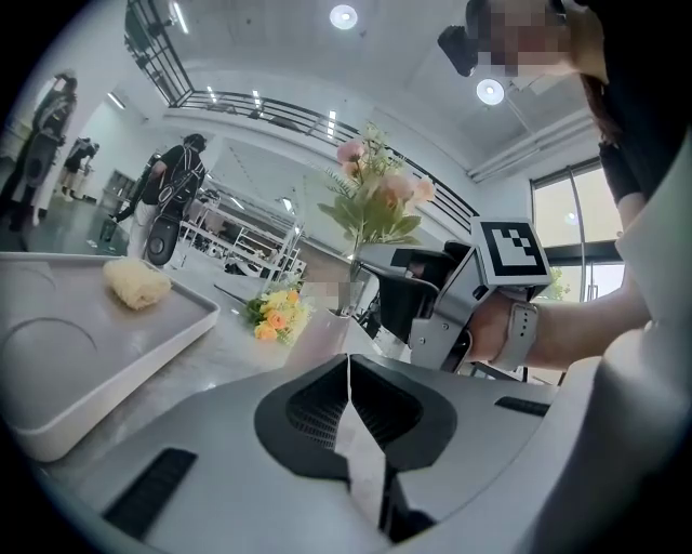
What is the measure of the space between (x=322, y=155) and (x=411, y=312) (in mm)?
2729

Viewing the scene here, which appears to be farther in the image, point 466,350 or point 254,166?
point 254,166

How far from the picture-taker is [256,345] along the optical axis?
0.250m

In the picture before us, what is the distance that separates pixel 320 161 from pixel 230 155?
7.438ft

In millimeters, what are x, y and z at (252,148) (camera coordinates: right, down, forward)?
(-1555, -2115, 2030)

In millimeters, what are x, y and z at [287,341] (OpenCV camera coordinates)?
(-125, 131, 313)

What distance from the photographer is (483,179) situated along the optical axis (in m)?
2.873

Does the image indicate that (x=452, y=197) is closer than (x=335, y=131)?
No

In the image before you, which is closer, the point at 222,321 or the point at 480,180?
the point at 222,321

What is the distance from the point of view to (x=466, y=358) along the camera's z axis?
114mm

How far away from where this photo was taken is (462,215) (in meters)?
2.893

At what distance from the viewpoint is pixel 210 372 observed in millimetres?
144

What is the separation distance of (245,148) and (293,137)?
0.941 metres

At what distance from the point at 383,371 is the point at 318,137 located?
133.55 inches

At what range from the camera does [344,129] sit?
2.375 metres

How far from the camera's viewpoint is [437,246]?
281.7 cm

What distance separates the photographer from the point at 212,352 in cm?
17.6
